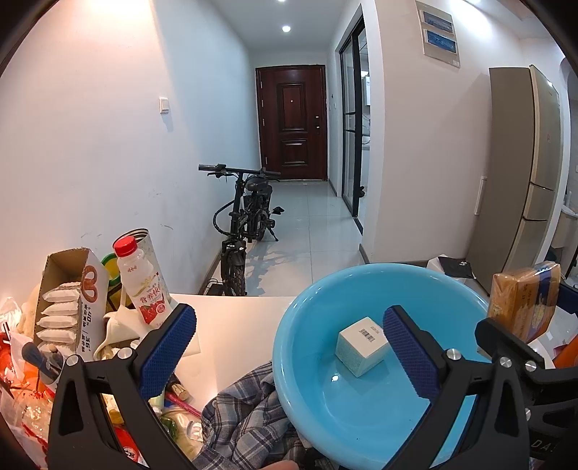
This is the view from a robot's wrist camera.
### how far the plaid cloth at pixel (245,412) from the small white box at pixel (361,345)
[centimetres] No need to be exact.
18

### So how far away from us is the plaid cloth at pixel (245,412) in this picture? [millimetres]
213

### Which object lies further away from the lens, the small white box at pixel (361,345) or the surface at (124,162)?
surface at (124,162)

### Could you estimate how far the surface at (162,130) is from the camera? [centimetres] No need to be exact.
93

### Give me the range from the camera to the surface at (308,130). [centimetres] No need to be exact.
340

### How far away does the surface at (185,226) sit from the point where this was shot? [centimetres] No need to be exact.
127

